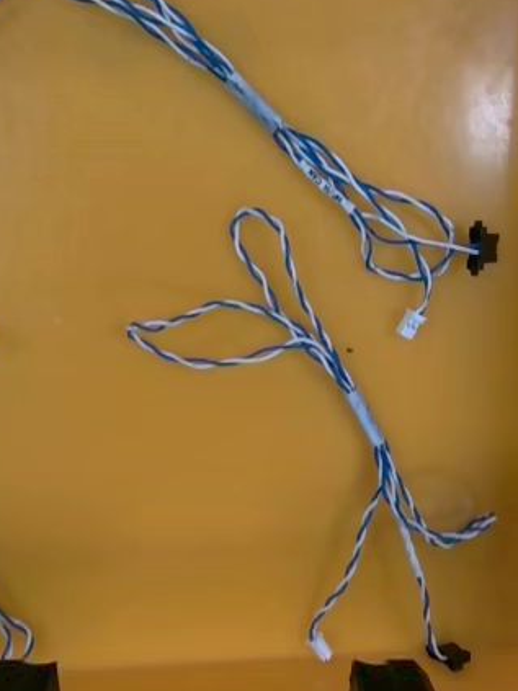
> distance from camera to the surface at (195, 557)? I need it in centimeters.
About 21.1 centimeters
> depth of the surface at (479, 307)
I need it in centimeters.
About 20.3 centimeters
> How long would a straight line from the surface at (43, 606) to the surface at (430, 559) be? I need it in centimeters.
About 13.2 centimeters
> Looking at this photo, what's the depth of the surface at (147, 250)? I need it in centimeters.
About 19.0 centimeters
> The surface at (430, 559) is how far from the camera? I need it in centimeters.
About 22.1 centimeters
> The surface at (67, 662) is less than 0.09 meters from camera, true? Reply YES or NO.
NO
